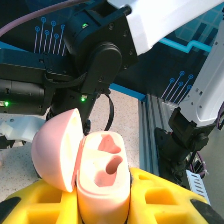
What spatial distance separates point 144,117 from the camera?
0.616 meters

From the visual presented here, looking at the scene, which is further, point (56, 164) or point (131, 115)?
point (131, 115)

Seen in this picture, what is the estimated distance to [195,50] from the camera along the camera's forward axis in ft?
2.084

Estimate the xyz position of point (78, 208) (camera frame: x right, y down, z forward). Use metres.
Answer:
(-0.013, 0.037, 0.068)

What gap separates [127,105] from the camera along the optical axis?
0.623m

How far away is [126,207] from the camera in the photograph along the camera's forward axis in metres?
0.068

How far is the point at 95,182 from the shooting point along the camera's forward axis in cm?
6.9

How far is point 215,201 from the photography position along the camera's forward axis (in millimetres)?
432

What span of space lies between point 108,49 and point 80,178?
130mm

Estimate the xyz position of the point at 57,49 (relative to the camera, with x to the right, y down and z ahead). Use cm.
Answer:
(-20.7, -24.0, 68.1)

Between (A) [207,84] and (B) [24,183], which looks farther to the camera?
(A) [207,84]

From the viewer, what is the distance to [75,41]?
0.577 ft

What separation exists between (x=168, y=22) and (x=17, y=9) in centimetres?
63.4

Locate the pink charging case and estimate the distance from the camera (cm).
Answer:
[102,175], 7.3 cm

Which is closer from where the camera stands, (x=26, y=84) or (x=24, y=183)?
(x=26, y=84)

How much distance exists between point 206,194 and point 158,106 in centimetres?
34.5

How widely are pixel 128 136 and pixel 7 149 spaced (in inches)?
11.57

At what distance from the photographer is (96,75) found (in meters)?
0.185
